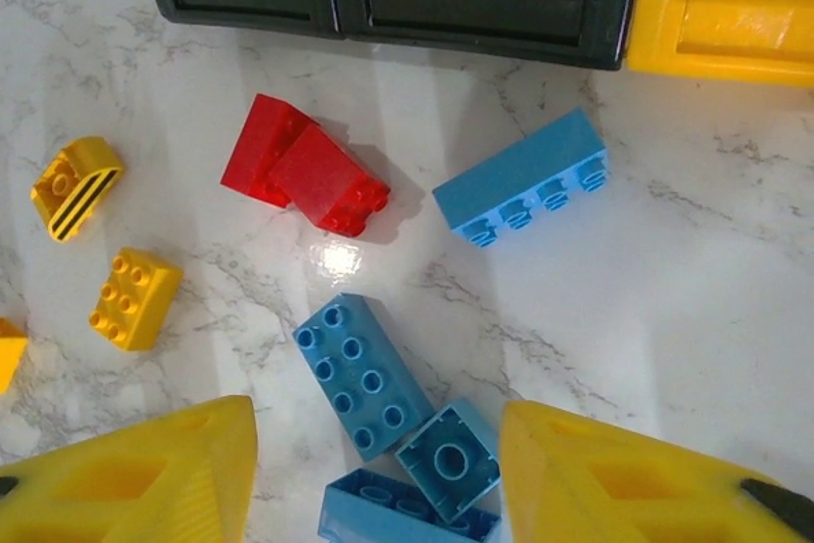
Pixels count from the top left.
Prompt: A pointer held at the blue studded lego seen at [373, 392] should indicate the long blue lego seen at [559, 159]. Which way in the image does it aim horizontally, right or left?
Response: Right

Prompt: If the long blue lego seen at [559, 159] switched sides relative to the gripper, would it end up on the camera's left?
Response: Yes

